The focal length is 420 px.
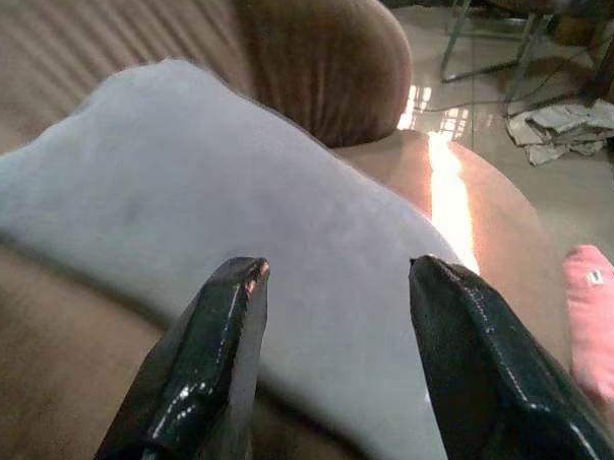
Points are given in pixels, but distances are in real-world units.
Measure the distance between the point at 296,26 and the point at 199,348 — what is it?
26.81 inches

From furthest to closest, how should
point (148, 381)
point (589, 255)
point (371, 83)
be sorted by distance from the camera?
point (371, 83) → point (589, 255) → point (148, 381)

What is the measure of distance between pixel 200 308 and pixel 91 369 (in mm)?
190

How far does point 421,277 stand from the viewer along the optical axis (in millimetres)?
98

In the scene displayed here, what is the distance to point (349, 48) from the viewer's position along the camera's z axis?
685mm

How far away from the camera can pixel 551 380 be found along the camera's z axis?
0.059 metres

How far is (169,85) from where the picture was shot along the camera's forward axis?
29.1 centimetres

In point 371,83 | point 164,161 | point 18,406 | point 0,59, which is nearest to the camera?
point 18,406

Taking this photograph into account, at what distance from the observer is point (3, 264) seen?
0.737ft

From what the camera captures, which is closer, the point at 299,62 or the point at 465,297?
the point at 465,297

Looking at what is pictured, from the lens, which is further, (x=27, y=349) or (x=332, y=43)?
(x=332, y=43)

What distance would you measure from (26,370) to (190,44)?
19.58 inches

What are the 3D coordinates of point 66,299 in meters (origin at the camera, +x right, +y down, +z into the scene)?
(-0.135, 0.039, 0.232)

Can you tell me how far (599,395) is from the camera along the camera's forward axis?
18.23 inches

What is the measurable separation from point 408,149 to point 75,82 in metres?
0.527

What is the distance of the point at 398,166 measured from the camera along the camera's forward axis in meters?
0.696

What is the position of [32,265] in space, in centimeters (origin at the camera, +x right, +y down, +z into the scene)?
(-15.5, 2.0, 23.2)

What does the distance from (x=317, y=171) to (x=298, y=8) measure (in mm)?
466

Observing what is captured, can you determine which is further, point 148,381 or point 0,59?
point 0,59

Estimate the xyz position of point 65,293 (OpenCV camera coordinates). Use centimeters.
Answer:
(-13.7, 3.6, 23.3)

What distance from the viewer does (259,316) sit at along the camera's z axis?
88 mm

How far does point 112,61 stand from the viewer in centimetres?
48.2

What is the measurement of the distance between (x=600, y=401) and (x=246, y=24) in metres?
0.681
